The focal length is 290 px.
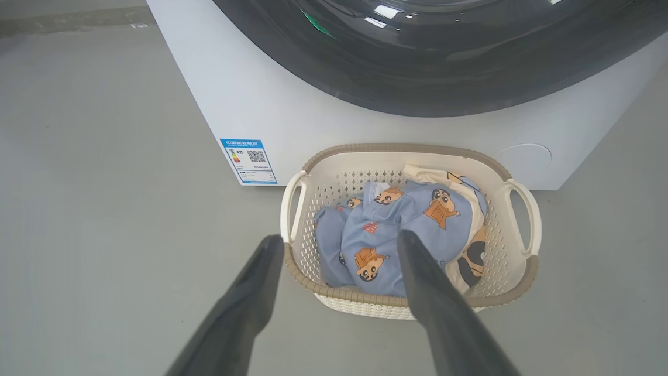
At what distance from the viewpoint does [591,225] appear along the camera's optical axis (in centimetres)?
45.7

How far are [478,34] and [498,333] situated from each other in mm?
374

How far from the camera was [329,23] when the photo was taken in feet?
0.893

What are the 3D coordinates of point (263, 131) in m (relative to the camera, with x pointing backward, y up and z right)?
(-0.435, 0.085, -0.105)

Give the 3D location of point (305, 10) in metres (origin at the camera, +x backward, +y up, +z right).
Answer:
(-0.266, 0.166, -0.027)

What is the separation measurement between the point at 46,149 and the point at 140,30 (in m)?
0.509

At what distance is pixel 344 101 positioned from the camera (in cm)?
37.8

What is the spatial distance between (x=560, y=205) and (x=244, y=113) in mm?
548

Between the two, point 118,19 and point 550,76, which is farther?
point 118,19

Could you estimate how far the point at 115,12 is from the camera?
0.865m

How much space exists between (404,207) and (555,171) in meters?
0.286

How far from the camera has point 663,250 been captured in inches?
16.37

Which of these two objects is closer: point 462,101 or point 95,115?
point 462,101

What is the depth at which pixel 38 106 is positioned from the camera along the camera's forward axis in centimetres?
75.5

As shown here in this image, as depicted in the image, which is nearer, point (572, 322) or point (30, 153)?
point (572, 322)

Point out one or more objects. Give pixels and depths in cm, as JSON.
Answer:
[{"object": "white washing machine", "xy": [255, 100], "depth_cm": 39.0}, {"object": "washing machine door", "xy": [443, 72], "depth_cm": 29.0}]

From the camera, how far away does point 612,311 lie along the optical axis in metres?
0.376

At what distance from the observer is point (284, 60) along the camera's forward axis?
0.987ft
